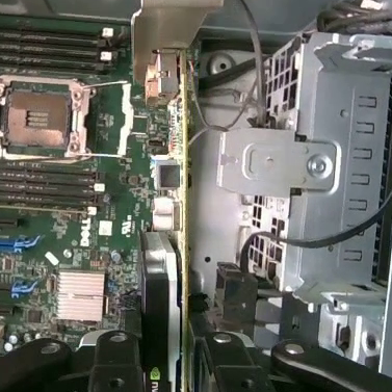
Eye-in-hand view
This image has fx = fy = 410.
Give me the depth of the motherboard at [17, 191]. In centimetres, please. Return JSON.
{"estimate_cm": 35.3}
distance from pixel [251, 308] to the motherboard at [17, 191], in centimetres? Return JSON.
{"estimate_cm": 22.3}
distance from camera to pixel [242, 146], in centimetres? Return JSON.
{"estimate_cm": 30.4}
